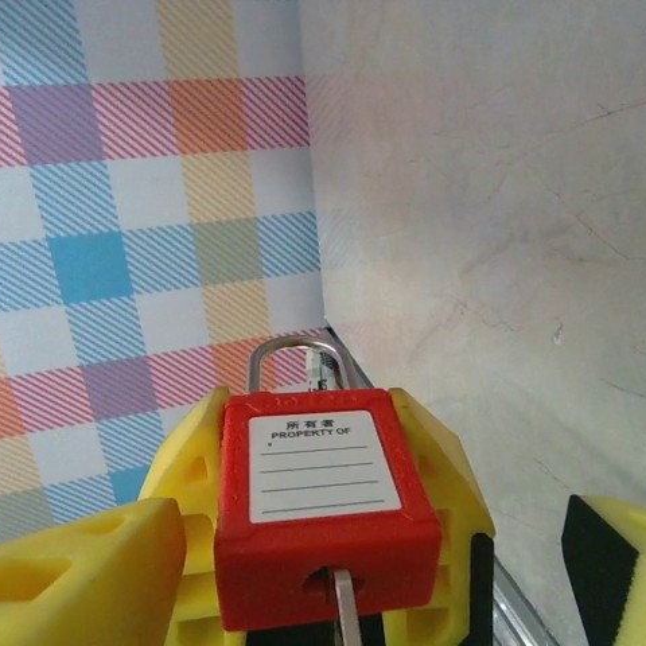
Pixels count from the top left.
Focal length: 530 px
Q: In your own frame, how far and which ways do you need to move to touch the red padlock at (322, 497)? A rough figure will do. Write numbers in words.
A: one centimetre left / zero centimetres up / zero centimetres forward
